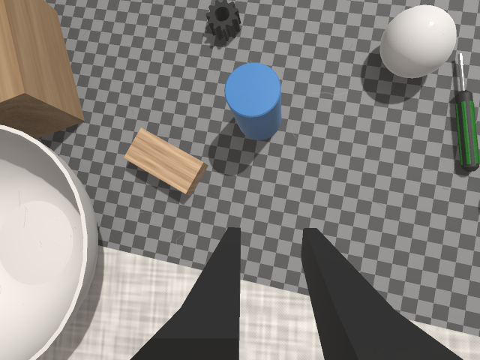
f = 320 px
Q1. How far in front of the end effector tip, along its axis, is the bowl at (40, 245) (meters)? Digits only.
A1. 0.148

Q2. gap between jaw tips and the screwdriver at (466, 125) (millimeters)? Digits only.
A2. 221

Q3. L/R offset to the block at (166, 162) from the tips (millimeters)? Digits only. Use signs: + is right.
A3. -76

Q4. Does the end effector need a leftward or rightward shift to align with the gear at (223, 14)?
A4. left

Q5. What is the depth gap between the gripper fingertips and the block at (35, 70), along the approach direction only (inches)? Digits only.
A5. 6.7

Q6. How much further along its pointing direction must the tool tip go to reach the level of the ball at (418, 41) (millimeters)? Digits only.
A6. 148

